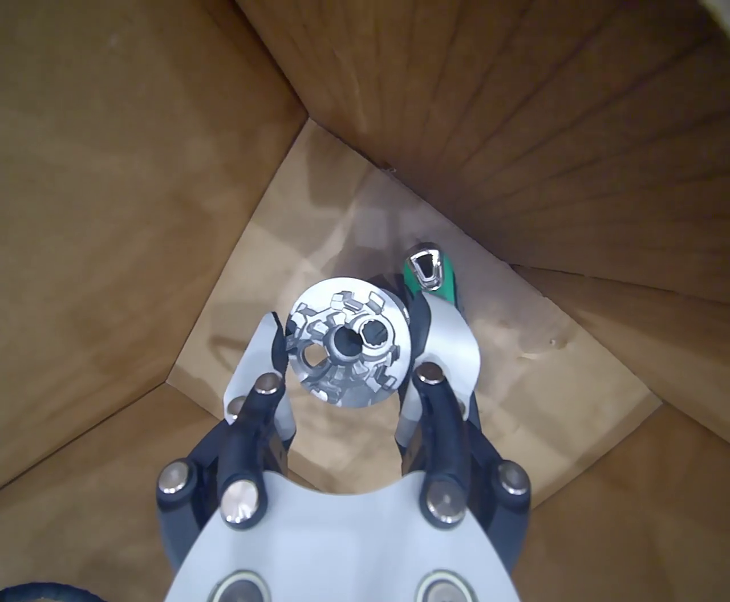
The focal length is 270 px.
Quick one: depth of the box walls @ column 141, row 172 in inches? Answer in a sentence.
The distance from the camera to the box walls @ column 141, row 172 is 3.4 inches.
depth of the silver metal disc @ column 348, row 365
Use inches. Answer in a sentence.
The silver metal disc @ column 348, row 365 lies at roughly 4.6 inches from the camera.
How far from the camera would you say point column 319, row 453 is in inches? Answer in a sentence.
The depth of point column 319, row 453 is 8.4 inches.
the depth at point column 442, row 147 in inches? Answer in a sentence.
The distance between the camera and point column 442, row 147 comes out to 3.3 inches.
